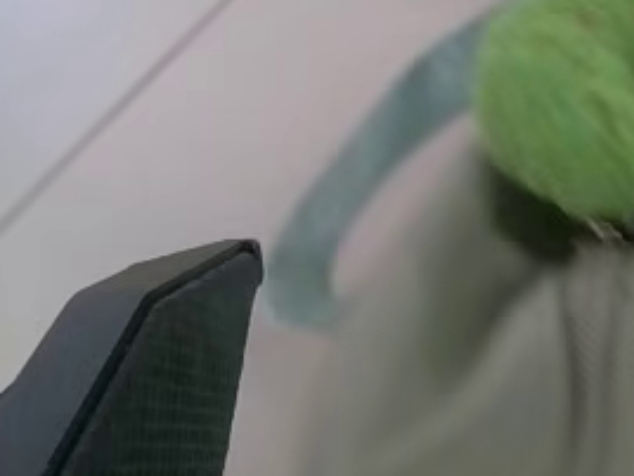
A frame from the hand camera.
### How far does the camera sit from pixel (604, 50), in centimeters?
Around 13.8cm.

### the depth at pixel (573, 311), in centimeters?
It's 13.7cm away.

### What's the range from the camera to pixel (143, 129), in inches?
15.0in from the camera.

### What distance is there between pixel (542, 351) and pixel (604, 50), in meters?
Somewhere around 0.047m.

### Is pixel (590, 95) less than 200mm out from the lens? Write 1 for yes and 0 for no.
1

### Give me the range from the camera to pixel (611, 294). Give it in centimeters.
Pixel (611, 294) sits about 13.6cm away.

